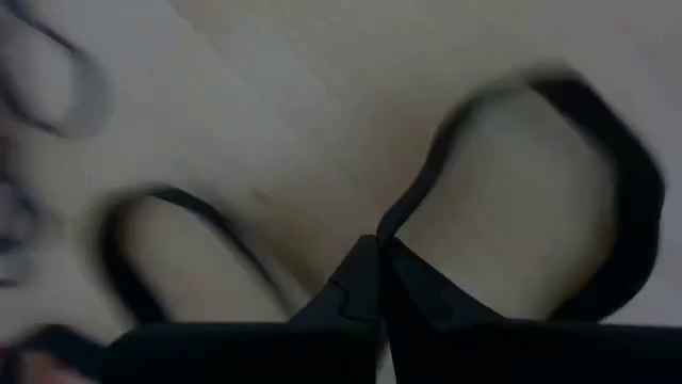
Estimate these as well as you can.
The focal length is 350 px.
Looking through the camera, the spot at pixel (x=25, y=52) is about 13.3 centimeters away.
The range from the camera to the spot at pixel (x=468, y=195) is 11.5 centimeters.
The Euclidean distance from the spot at pixel (x=605, y=296) to the spot at pixel (x=25, y=52) measures 23.0 centimeters.
distance from the spot at pixel (x=193, y=209) to the spot at pixel (x=565, y=255) is roughly 13.4 centimeters
